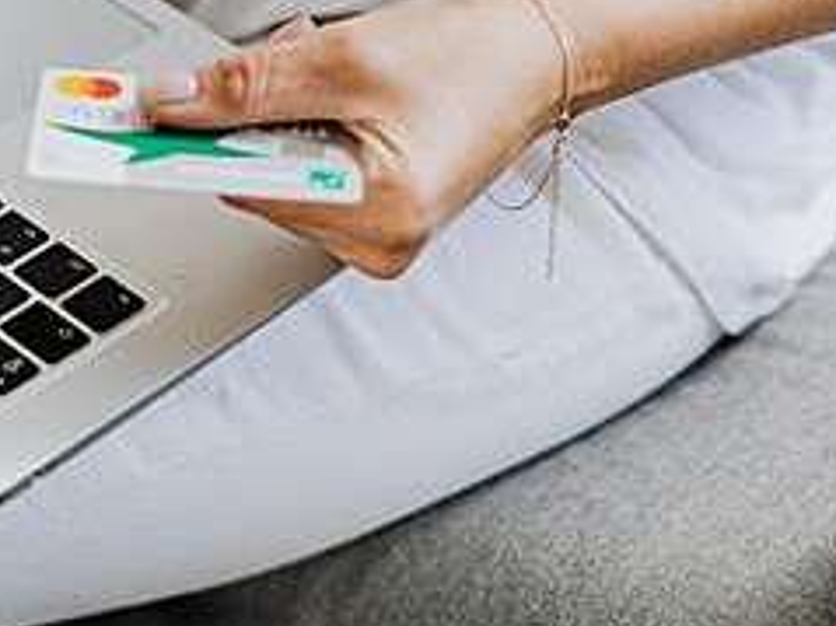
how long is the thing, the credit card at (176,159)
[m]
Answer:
Around 0.084 m, longest side.
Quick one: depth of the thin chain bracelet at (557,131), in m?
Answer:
That's 1.200 m.
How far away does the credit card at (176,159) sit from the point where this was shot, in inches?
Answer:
44.5 in.
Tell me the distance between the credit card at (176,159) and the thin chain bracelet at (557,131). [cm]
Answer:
Around 12.8 cm.
